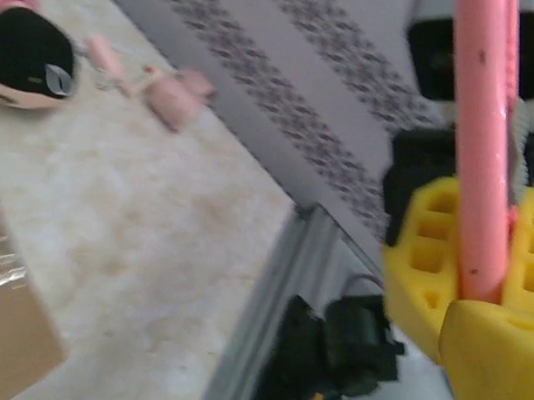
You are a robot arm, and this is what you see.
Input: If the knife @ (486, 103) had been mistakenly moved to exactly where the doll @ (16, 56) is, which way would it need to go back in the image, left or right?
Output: Right.
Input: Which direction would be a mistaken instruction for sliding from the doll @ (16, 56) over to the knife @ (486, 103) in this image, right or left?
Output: Left.
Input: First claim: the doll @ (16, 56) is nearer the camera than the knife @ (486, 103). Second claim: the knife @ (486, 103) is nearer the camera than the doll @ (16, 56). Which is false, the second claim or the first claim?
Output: The first claim.
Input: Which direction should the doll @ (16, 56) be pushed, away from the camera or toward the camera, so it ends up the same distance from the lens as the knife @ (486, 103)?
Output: Toward the camera.
